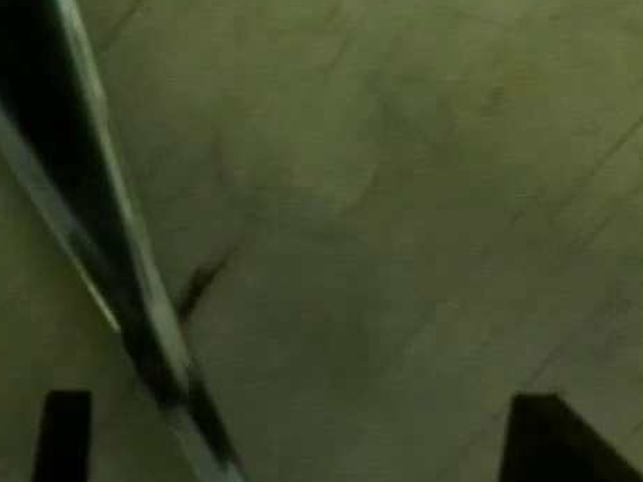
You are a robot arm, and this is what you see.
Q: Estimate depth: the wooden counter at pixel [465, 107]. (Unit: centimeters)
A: 17.2 cm
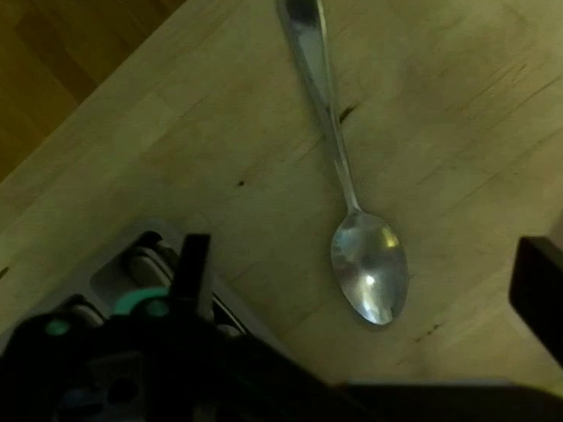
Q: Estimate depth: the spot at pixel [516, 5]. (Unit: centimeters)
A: 29.4 cm
